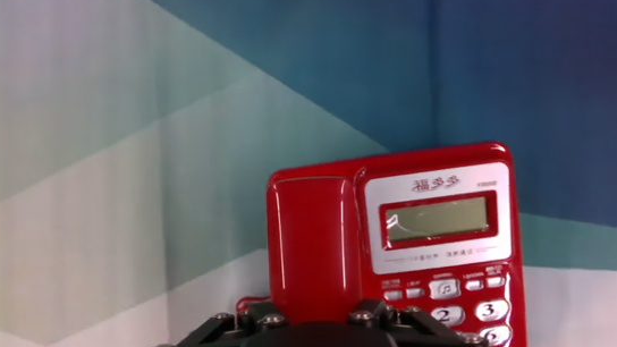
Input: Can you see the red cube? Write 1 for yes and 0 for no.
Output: 0
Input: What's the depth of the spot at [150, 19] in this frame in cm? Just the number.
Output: 40.0
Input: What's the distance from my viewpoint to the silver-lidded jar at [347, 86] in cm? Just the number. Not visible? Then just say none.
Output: none
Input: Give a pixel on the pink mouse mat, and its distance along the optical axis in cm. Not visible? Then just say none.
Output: none
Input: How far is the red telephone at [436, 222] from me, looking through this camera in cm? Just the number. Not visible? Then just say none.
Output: 33.7
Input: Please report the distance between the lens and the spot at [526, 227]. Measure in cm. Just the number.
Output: 39.2
